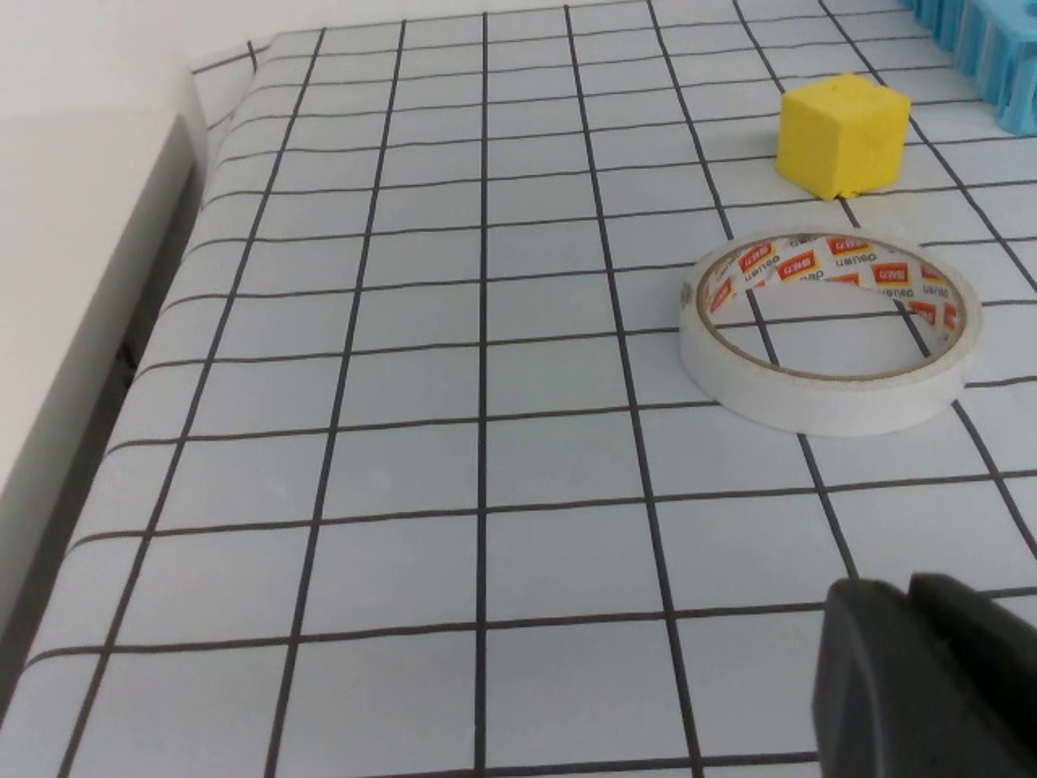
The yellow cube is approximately 0.05m in width.
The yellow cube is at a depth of 0.41m.
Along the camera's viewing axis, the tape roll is 0.36m out.
